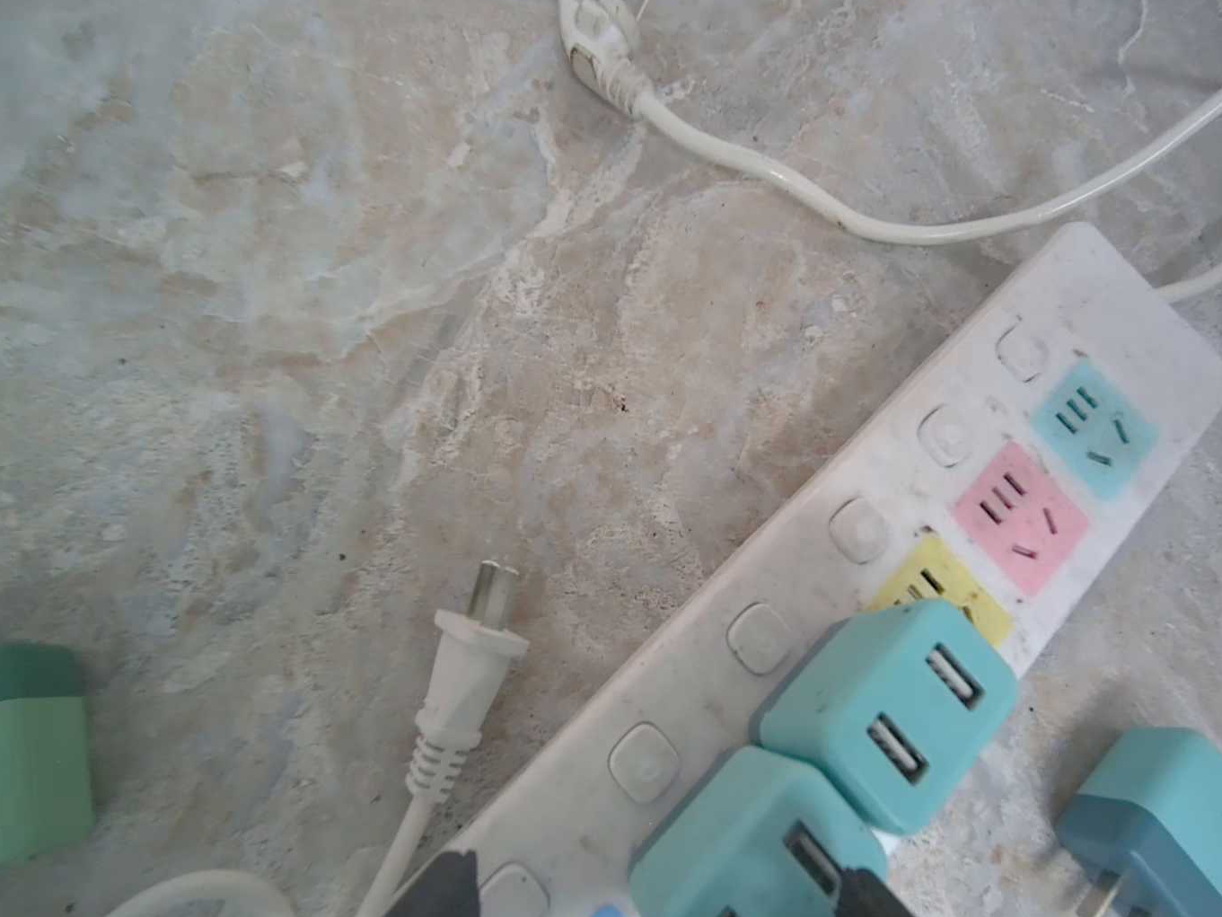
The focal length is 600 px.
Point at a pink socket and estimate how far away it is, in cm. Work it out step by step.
Pixel: (1022, 518)
Endpoints: (981, 473), (1060, 565)
Size in the image = sqrt((1060 - 981)^2 + (565 - 473)^2) = 121 px
Physical size: about 3.4 cm
Distance from the camera = focal length * physical size / size in the image = 600 * 3.4 / 121 = 16.9 cm
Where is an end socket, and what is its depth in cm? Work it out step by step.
Pixel: (1092, 431)
Endpoints: (1054, 391), (1134, 473)
Size in the image = sqrt((1134 - 1054)^2 + (473 - 391)^2) = 115 px
Physical size: about 3.4 cm
Distance from the camera = focal length * physical size / size in the image = 600 * 3.4 / 115 = 17.7 cm
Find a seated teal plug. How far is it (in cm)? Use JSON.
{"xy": [747, 898], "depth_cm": 10.1}
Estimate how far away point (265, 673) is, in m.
0.161
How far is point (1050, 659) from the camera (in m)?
0.200
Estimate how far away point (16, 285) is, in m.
0.174
